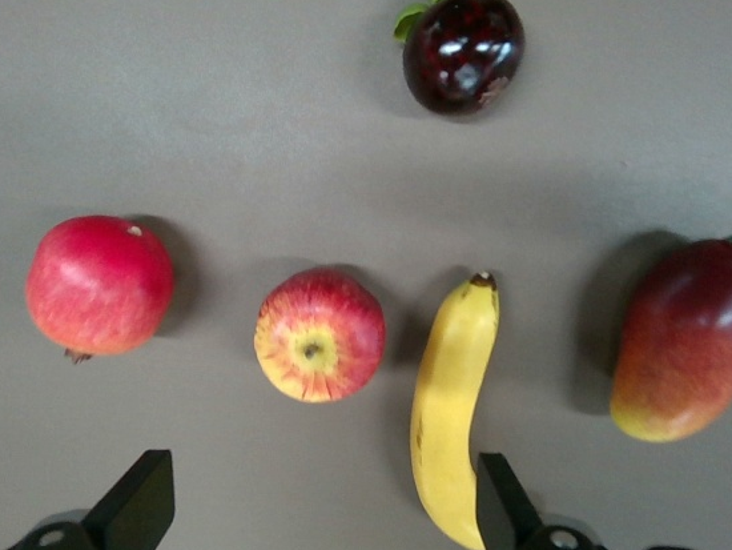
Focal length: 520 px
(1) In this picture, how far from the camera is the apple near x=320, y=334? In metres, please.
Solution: 0.269
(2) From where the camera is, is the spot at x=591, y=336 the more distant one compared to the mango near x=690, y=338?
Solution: yes
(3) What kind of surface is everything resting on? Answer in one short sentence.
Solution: Everything is resting on a plain grey surface.
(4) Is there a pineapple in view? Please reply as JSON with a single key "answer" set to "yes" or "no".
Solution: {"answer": "no"}
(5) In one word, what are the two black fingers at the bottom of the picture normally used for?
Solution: Gripping
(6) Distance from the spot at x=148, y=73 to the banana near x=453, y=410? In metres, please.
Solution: 0.267
